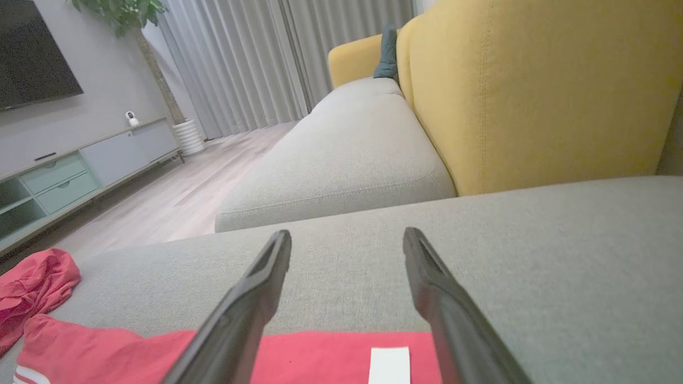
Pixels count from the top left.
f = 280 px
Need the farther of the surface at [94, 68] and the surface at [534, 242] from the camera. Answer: the surface at [94, 68]
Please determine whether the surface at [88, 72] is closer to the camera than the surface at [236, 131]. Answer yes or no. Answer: yes
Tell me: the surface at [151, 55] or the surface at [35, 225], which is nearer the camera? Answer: the surface at [35, 225]
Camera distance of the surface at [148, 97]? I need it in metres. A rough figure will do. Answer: 3.2 m
